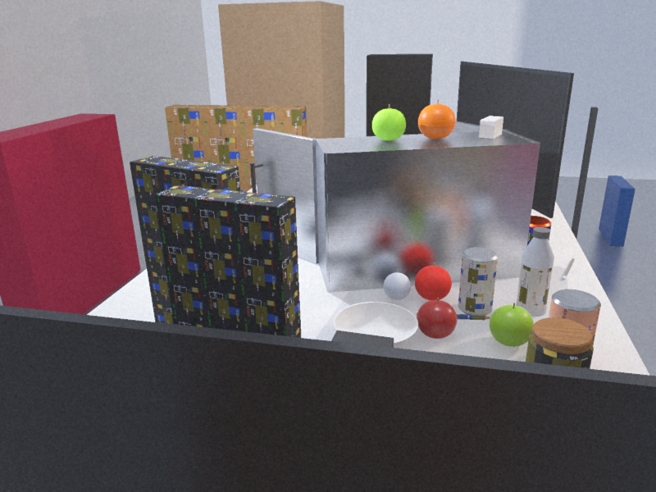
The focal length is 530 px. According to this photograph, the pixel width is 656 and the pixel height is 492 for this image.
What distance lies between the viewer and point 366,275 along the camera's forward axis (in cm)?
114.8

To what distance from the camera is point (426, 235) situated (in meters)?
1.13

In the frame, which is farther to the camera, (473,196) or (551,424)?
(473,196)

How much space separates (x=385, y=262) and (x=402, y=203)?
134mm

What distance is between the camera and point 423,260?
3.781ft

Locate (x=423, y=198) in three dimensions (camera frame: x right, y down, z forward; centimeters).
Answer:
(19.6, -9.9, 109.9)

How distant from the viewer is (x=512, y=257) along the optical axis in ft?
3.87

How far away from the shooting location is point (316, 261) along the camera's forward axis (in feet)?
4.21

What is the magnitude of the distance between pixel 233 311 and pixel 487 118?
70.5 cm

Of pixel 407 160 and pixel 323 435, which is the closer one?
pixel 323 435

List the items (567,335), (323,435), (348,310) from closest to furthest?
(323,435) → (567,335) → (348,310)

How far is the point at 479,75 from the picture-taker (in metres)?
1.60

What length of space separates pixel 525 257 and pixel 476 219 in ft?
0.51

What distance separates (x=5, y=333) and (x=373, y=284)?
27.24 inches

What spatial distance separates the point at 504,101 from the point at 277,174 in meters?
0.68

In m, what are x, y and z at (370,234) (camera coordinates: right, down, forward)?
(0.088, -0.025, 1.113)

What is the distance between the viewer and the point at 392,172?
107.0 centimetres

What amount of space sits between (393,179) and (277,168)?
0.34m

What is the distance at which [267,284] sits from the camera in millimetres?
762

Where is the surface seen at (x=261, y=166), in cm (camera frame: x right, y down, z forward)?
(-16.7, -19.8, 133.7)

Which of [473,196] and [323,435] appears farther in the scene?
[473,196]

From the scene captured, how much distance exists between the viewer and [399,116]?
1.11 m

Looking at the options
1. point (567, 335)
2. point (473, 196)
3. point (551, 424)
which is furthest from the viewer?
point (473, 196)
